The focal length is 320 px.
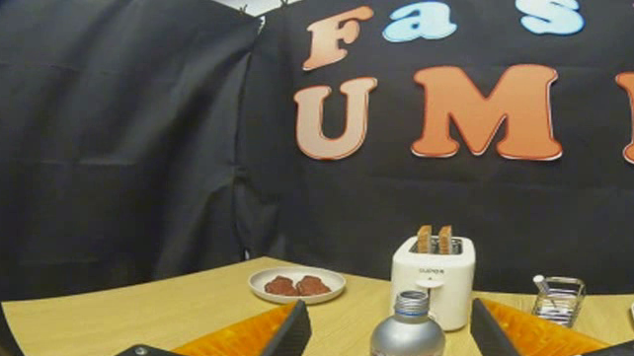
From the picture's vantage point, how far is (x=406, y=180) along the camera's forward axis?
89.5 cm

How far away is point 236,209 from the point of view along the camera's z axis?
46.25 inches

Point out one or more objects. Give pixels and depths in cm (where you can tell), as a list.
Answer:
- white toaster [434, 276]: 46.7 cm
- silver bottle [406, 354]: 24.9 cm
- white plate [296, 284]: 74.1 cm
- clear glass cup [558, 299]
- wooden table [135, 324]: 47.3 cm

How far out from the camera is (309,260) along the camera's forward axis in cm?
112.5

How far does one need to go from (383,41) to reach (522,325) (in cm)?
103.2

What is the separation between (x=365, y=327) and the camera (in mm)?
533

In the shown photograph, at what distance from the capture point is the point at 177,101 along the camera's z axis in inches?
41.14

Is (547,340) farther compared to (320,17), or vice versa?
(320,17)

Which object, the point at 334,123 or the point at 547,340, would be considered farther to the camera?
the point at 334,123

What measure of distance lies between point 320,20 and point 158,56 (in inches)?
24.40

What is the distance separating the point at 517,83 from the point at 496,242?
0.491 metres

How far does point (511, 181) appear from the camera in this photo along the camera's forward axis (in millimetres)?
710

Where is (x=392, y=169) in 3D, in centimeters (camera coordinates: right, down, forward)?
(21.8, -3.1, 92.2)

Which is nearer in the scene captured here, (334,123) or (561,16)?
(561,16)

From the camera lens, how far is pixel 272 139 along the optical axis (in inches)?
46.79

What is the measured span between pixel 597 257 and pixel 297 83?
116.2cm

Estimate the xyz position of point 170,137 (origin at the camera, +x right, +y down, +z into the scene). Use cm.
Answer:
(-51.0, -16.1, 102.9)

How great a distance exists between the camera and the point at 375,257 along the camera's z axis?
3.138 ft
